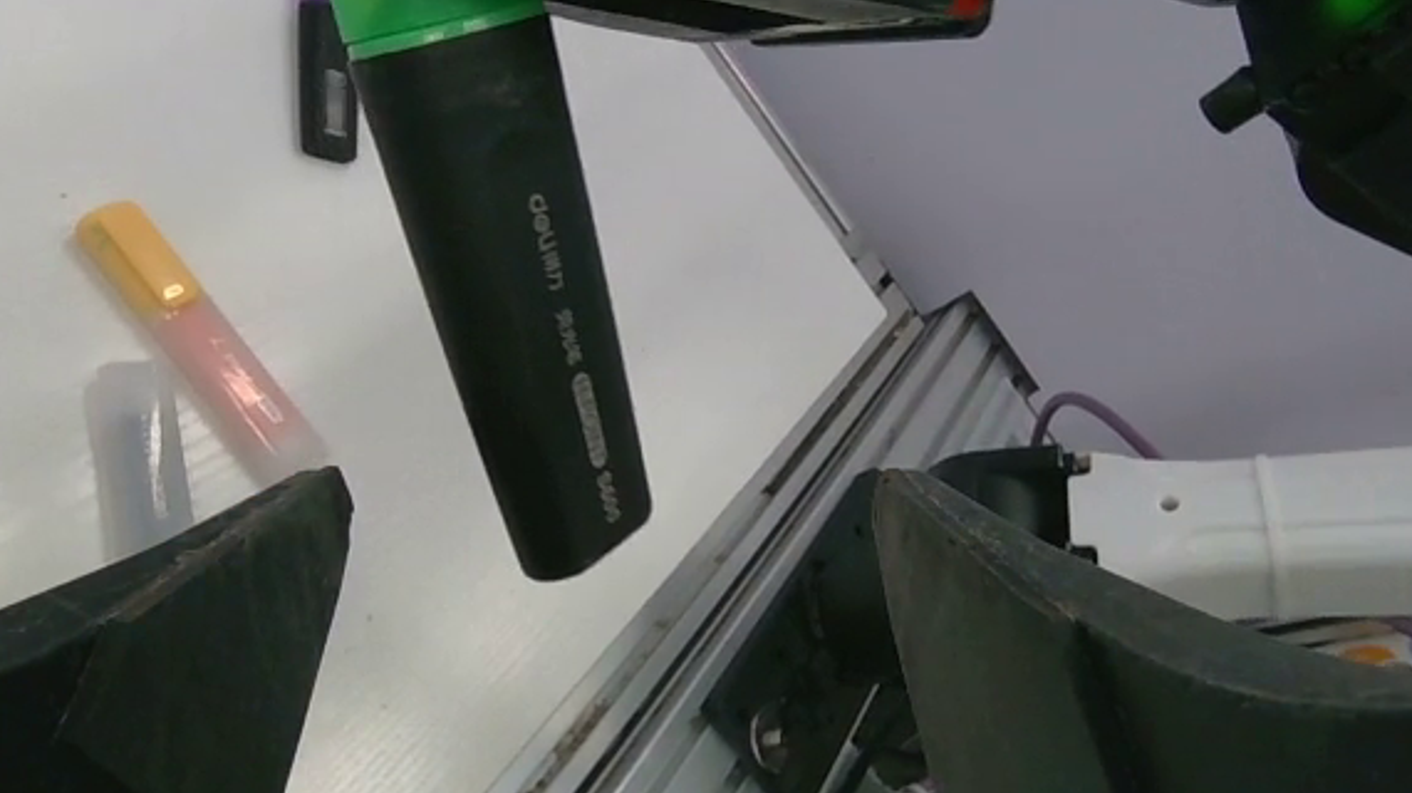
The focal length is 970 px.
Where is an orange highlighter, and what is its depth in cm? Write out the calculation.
Pixel: (258, 422)
Opposite edges: (175, 362), (227, 321)
Span in the image = sqrt((227 - 175)^2 + (362 - 321)^2) = 66 px
Physical span: about 2.3 cm
Depth = focal length * physical span / span in the image = 970 * 2.3 / 66 = 33.8 cm
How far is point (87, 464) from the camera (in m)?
0.313
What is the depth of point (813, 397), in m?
0.568
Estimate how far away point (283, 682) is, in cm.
12.6
